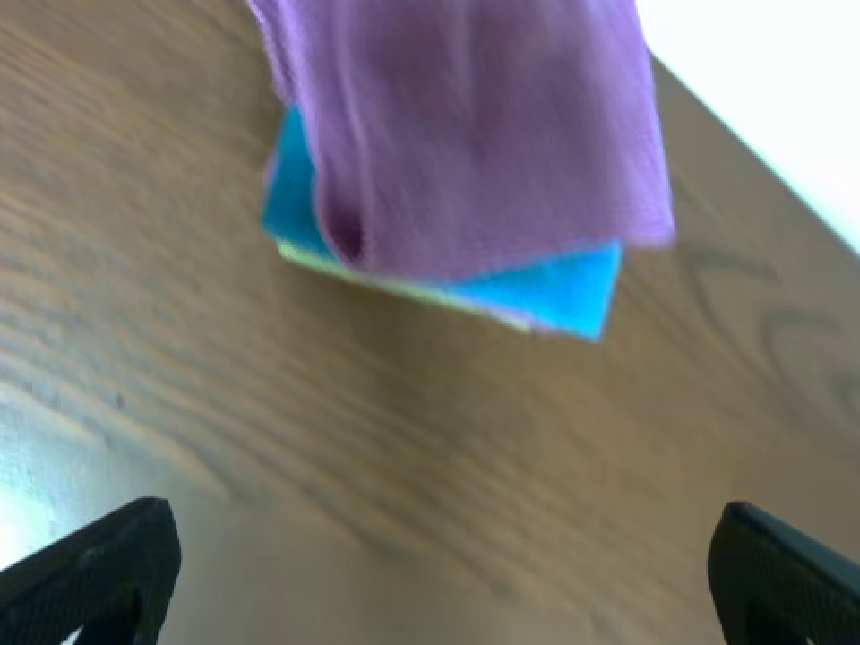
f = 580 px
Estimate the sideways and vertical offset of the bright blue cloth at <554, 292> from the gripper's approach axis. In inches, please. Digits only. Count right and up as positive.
2.0, -1.1
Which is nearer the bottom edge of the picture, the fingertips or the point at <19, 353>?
the fingertips
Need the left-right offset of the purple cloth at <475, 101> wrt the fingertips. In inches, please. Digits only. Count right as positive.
0.6
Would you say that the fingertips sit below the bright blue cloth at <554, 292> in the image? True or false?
true
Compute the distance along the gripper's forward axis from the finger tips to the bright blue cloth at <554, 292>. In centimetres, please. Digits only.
16.5
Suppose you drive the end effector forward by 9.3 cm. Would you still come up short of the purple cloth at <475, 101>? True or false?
true
